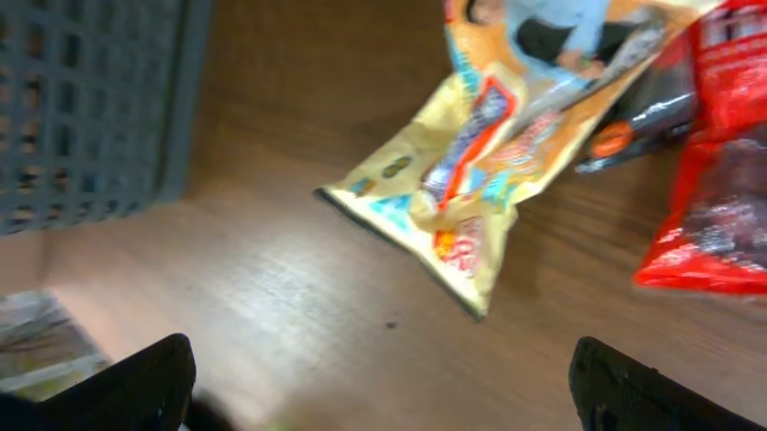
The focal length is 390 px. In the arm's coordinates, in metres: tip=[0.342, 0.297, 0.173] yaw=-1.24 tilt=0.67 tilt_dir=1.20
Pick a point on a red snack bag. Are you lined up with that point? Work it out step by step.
Red snack bag: pixel (719, 180)
Spot straight below the gripper: (528, 265)
Gap right in the picture: about 0.089 m
Gap up in the picture: about 0.050 m
Picture right, in the arm's axes = (cos(yaw), sin(yaw)) = (cos(-1.24), sin(-1.24)) = (0.325, -0.946)
Picture up, in the arm's axes = (-sin(yaw), cos(yaw)) = (0.946, 0.325)
Move = gap right * picture right + gap up * picture up = 0.089 * (0.325, -0.946) + 0.050 * (0.946, 0.325) = (0.076, -0.068) m
Goal = tip + move = (0.342, 0.297) + (0.076, -0.068) = (0.418, 0.229) m
Distance to move = sqrt(0.076^2 + (-0.068)^2) = 0.102 m
Lined up (within 0.02 m)? 0.102 >= 0.02, so no
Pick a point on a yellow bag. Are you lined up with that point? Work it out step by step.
Yellow bag: pixel (503, 143)
Spot straight below the gripper: (528, 265)
Gap right in the picture: about -0.002 m
Gap up in the picture: about 0.071 m
Picture right, in the arm's axes = (cos(yaw), sin(yaw)) = (cos(-1.24), sin(-1.24)) = (0.325, -0.946)
Picture up, in the arm's axes = (-sin(yaw), cos(yaw)) = (0.946, 0.325)
Move = gap right * picture right + gap up * picture up = -0.002 * (0.325, -0.946) + 0.071 * (0.946, 0.325) = (0.067, 0.025) m
Goal = tip + move = (0.342, 0.297) + (0.067, 0.025) = (0.409, 0.322) m
Distance to move = sqrt(0.067^2 + 0.025^2) = 0.072 m
Lined up (within 0.02 m)? 0.072 >= 0.02, so no
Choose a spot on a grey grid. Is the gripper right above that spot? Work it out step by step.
Grey grid: pixel (97, 108)
Spot straight below the gripper: (528, 265)
Gap right in the picture: about -0.348 m
Gap up in the picture: about 0.126 m
Picture right, in the arm's axes = (cos(yaw), sin(yaw)) = (cos(-1.24), sin(-1.24)) = (0.325, -0.946)
Picture up, in the arm's axes = (-sin(yaw), cos(yaw)) = (0.946, 0.325)
Move = gap right * picture right + gap up * picture up = -0.348 * (0.325, -0.946) + 0.126 * (0.946, 0.325) = (0.006, 0.370) m
Goal = tip + move = (0.342, 0.297) + (0.006, 0.370) = (0.348, 0.667) m
Distance to move = sqrt(0.006^2 + 0.370^2) = 0.370 m
Lined up (within 0.02 m)? 0.370 >= 0.02, so no
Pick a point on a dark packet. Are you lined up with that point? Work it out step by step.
Dark packet: pixel (634, 120)
Spot straight below the gripper: (528, 265)
Gap right in the picture: about 0.055 m
Gap up in the picture: about 0.081 m
Picture right, in the arm's axes = (cos(yaw), sin(yaw)) = (cos(-1.24), sin(-1.24)) = (0.325, -0.946)
Picture up, in the arm's axes = (-sin(yaw), cos(yaw)) = (0.946, 0.325)
Move = gap right * picture right + gap up * picture up = 0.055 * (0.325, -0.946) + 0.081 * (0.946, 0.325) = (0.095, -0.026) m
Goal = tip + move = (0.342, 0.297) + (0.095, -0.026) = (0.437, 0.271) m
Distance to move = sqrt(0.095^2 + (-0.026)^2) = 0.098 m
Lined up (within 0.02 m)? 0.098 >= 0.02, so no
